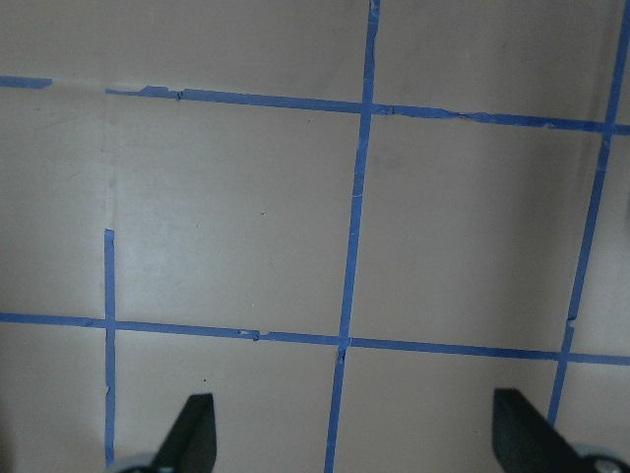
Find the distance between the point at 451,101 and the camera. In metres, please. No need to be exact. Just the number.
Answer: 0.44
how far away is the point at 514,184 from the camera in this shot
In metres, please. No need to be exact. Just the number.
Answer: 0.46
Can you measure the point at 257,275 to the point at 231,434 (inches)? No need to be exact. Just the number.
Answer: 7
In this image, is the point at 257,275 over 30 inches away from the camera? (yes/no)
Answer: No.
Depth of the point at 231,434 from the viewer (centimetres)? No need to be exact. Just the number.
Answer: 51
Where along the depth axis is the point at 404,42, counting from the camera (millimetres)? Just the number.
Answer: 431
